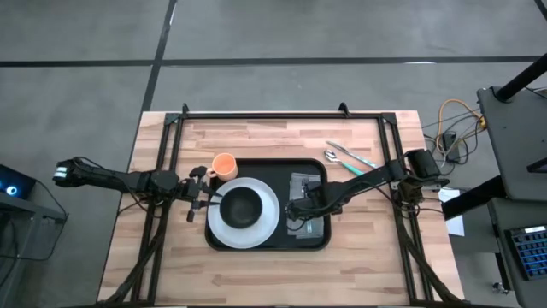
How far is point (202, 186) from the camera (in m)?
0.922
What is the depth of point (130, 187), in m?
0.837
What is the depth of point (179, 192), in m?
0.877
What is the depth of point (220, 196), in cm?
93.5
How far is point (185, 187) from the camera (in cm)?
87.5
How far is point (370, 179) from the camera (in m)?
0.697
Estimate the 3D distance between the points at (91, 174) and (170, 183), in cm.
24.5
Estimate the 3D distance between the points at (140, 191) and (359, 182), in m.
0.654
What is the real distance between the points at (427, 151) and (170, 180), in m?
0.711
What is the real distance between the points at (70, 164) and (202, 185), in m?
0.411
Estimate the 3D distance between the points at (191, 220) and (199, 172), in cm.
15.8
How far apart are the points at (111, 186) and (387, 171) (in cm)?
84.0
